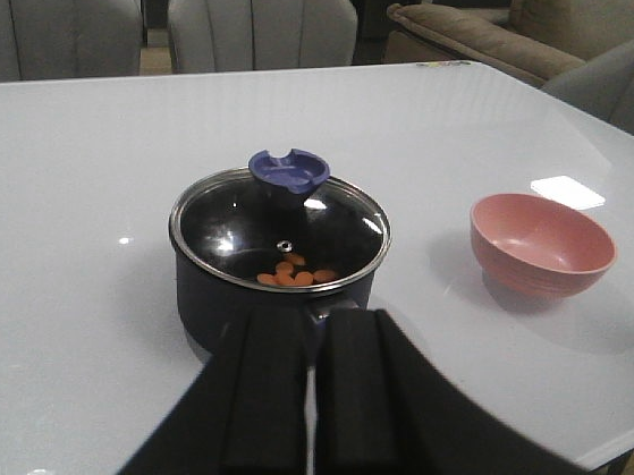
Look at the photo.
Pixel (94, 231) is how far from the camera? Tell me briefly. The camera is separated from pixel (94, 231) by 55.2 centimetres.
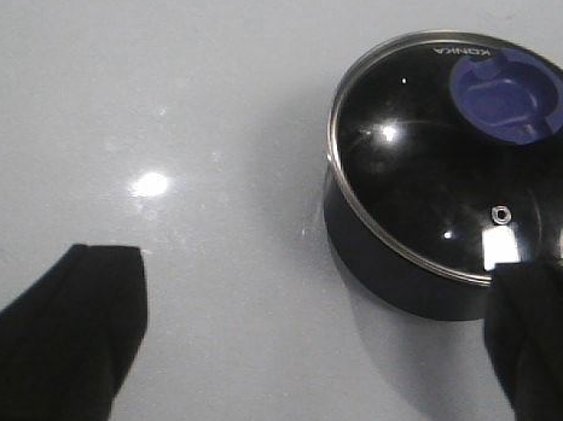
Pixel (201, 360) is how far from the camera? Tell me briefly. The camera is separated from pixel (201, 360) by 36.2 centimetres.
